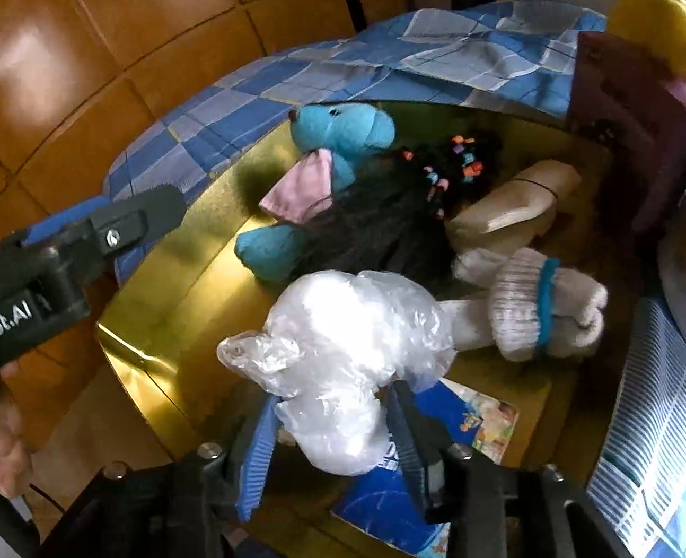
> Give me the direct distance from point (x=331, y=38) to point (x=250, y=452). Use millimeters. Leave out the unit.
1200
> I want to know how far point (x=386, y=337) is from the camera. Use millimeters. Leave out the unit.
110
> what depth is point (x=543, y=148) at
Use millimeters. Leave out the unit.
189
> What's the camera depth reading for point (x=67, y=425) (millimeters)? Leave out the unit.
825
